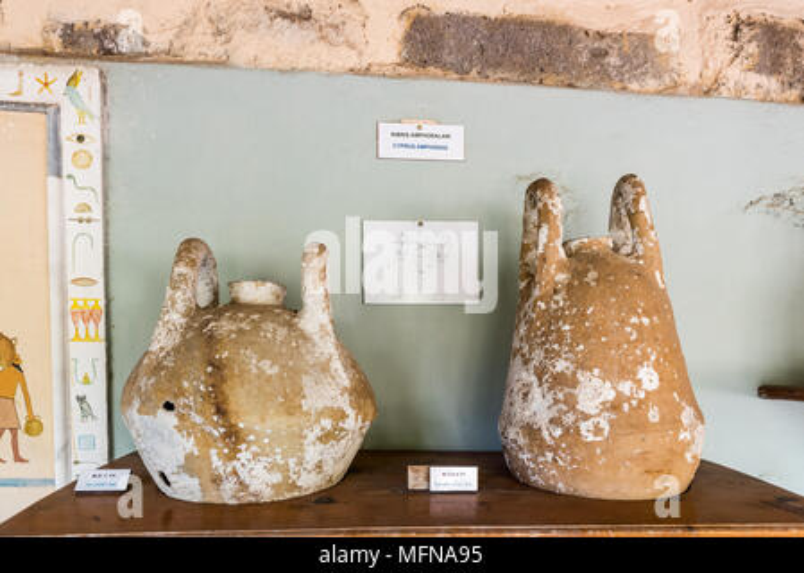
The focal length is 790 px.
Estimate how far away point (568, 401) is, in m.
1.604
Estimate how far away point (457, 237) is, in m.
2.041
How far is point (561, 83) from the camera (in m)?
2.065
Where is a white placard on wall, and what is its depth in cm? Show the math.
Position in the image: (421, 262)
Edge pixels: (364, 262), (477, 262)
Span in pixels = 477 − 364 = 113 px
Actual span ≈ 28.9 cm
Depth = focal length × actual span / span in pixels = 790 × 28.9 / 113 = 202.0 cm
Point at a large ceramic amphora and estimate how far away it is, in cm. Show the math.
Position in the image: (597, 359)
Edge pixels: (547, 179), (611, 498)
Span in pixels = √((611 − 547)² + (498 − 179)²) = 325 px
Actual span ≈ 67.0 cm
Depth = focal length × actual span / span in pixels = 790 × 67.0 / 325 = 162.9 cm
